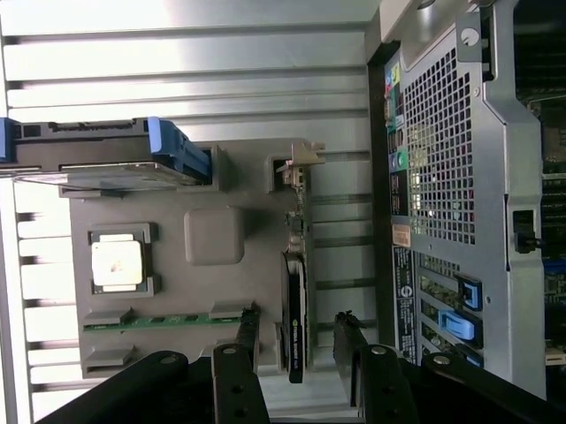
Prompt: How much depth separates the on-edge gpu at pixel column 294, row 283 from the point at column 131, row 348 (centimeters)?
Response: ~6.8 cm

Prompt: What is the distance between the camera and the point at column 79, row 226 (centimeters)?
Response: ~31.0 cm

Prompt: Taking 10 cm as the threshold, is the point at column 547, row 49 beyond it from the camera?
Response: yes

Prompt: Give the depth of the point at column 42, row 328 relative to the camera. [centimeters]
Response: ~32.2 cm

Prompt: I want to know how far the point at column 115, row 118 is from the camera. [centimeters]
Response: ~31.8 cm

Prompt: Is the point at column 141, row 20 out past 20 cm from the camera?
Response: yes

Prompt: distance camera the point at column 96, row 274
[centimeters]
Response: ~29.7 cm

